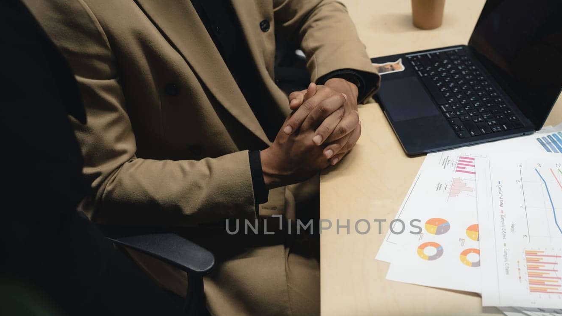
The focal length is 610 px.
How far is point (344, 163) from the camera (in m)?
0.913
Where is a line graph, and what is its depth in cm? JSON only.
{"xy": [560, 238], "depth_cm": 76.1}
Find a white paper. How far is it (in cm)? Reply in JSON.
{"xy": [458, 209], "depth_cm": 81.1}
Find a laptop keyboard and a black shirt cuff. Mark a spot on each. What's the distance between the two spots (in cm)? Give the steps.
Laptop keyboard: at (463, 93), depth ≈ 95.6 cm
Black shirt cuff: at (351, 78), depth ≈ 99.1 cm
Offset in the image plane ≈ 17.6 cm
Depth offset = 99.1 - 95.6 = 3.5 cm
Distance = sqrt(offset in the image plane^2 + depth offset^2) = sqrt(17.6^2 + 3.5^2) = 17.9 cm
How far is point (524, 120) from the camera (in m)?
0.906
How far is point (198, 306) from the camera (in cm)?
97.6
